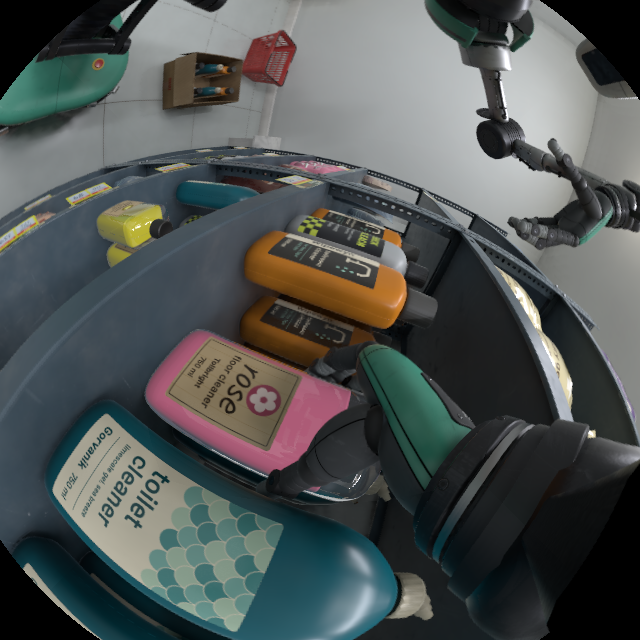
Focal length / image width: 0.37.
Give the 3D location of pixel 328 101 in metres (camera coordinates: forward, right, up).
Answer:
(1.229, 0.065, 1.663)

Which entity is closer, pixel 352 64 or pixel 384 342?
pixel 384 342

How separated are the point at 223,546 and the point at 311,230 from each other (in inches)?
13.62

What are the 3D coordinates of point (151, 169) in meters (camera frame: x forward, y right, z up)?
(0.535, -0.576, 0.515)

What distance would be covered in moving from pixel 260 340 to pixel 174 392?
161 mm

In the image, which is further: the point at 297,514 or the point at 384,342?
the point at 384,342

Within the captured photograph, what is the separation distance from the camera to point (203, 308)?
20.6 centimetres

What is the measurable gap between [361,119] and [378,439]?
6.446ft

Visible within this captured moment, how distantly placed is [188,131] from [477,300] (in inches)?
62.86

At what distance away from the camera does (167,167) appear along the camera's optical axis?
0.392 meters

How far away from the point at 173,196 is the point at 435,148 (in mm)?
1745

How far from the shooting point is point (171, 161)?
50.4 centimetres

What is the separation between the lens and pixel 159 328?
15.1 centimetres

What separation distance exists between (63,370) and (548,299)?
87.5cm

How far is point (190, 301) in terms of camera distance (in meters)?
0.182

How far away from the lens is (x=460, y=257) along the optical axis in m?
0.428

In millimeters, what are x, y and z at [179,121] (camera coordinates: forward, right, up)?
(796, -783, 1106)

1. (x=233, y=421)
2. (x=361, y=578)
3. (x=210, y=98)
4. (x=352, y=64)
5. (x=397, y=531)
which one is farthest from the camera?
(x=352, y=64)

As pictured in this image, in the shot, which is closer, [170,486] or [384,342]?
[170,486]

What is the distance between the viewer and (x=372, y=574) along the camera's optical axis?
0.064 meters

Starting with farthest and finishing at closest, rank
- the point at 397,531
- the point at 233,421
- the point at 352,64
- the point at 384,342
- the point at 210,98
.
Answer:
the point at 352,64 → the point at 210,98 → the point at 384,342 → the point at 397,531 → the point at 233,421

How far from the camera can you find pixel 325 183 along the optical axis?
1.411ft

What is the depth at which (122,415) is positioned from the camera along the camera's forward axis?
0.318ft
